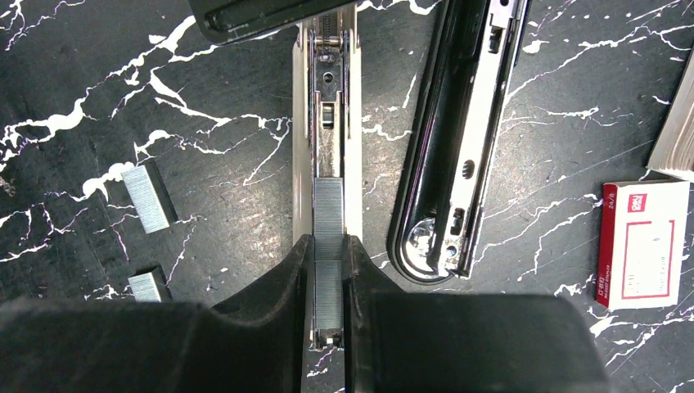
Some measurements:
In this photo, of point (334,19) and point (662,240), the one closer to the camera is point (334,19).
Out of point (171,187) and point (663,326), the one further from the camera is point (663,326).
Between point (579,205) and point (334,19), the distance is 0.16 m.
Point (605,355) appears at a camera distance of 0.21 m.
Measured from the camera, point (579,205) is 0.19 m away.
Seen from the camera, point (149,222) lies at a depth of 0.17 m.
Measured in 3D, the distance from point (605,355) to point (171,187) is 0.26 m.
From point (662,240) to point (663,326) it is 0.06 m.
